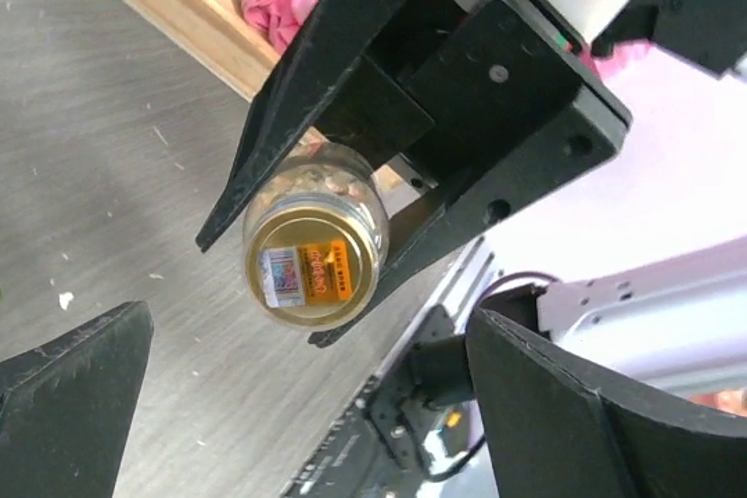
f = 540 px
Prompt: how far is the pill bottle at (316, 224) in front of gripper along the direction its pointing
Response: It's 2.0 cm.

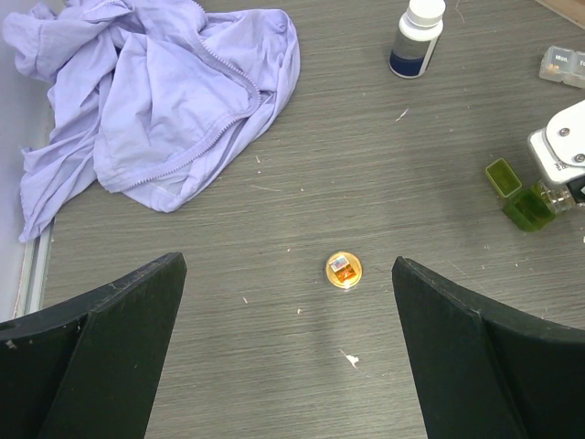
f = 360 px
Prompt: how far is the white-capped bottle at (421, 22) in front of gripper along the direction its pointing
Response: It's 33.3 cm.

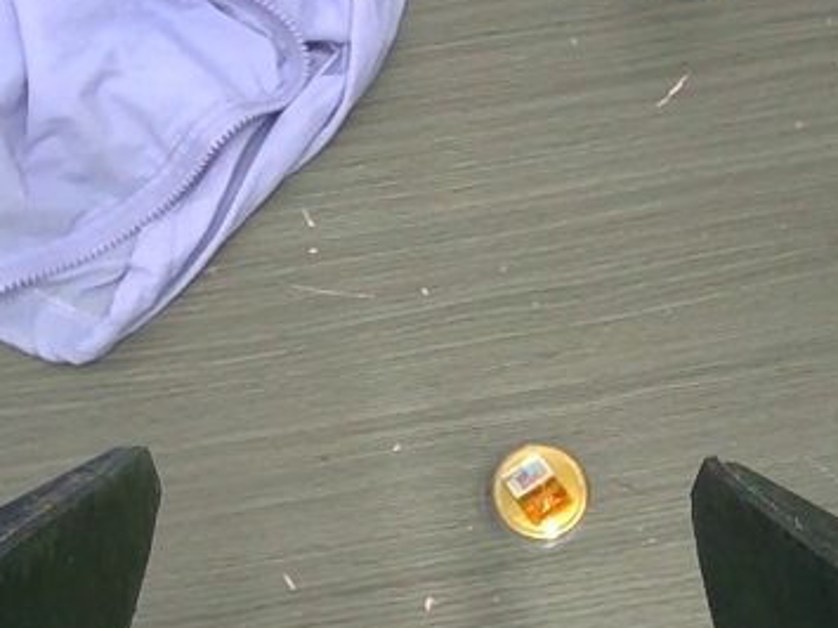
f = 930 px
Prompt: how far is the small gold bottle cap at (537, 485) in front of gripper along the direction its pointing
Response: It's 11.2 cm.

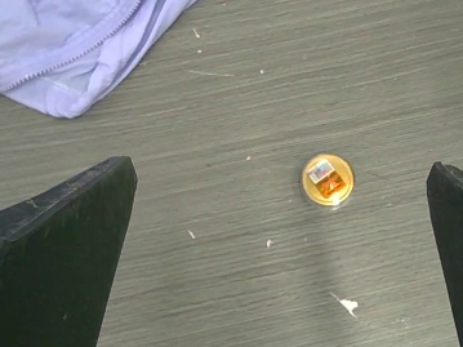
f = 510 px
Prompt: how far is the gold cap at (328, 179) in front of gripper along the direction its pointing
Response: It's 11.0 cm.

